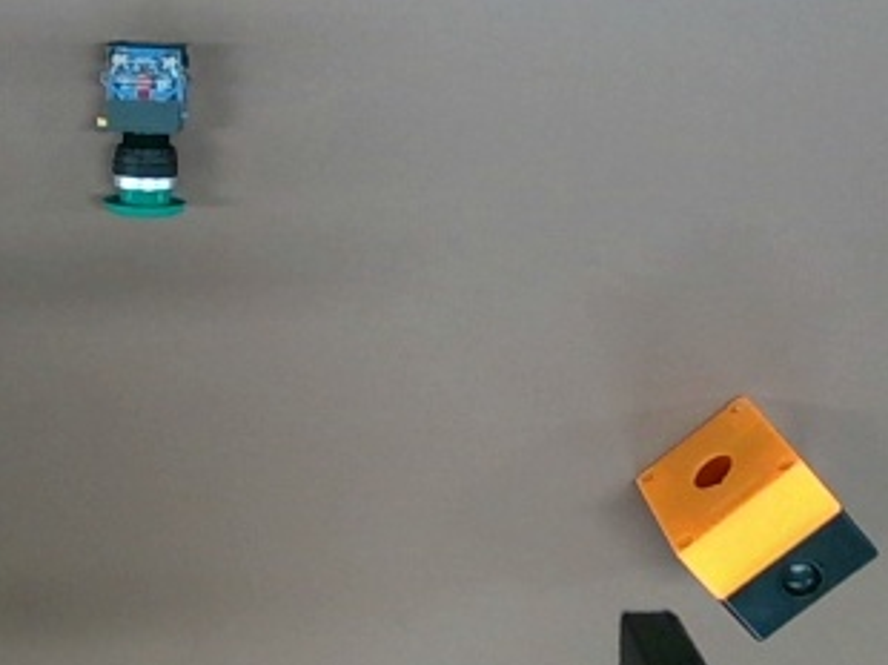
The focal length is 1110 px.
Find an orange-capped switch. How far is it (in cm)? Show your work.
Position in the image: (740, 505)
Edges: (687, 440), (814, 599)
Apparent span = sqrt((814 - 687)^2 + (599 - 440)^2) = 203 px
Physical span: about 9.3 cm
Depth = focal length * physical span / apparent span = 1110 * 9.3 / 203 = 50.9 cm
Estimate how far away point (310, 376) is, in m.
0.554
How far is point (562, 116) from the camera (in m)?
0.522
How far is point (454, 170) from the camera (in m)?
0.527
